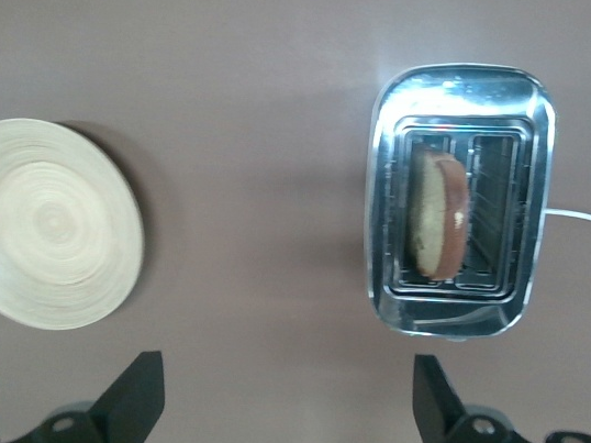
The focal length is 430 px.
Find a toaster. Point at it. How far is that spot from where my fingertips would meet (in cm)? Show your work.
Where the fingertips would meet: pixel (293, 364), depth ≈ 16.4 cm
Toaster: pixel (493, 208), depth ≈ 40.7 cm
Ahead = object depth − fingertip depth = 40.7 − 16.4 = 24.3 cm
Right of the fingertips ≈ 17.6 cm
Down from the fingertips ≈ -6.1 cm
Total distance = √(ahead² + right² + down²) = √(24.3² + 17.6² + (-6.1)²) = 30.6 cm
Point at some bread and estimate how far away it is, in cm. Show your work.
Location: (439, 213)
Opposite edges: (435, 279), (442, 153)
Apparent span = √((442 − 435)² + (279 − 153)²) = 126 px
Real span ≈ 10.4 cm
Distance from the camera = focal length × real span ÷ apparent span = 430 × 10.4 ÷ 126 = 35.5 cm
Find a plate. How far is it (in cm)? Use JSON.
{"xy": [49, 224], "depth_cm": 61.8}
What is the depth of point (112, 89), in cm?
57.2
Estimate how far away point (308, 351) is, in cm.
62.5
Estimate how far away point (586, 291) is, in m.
0.56
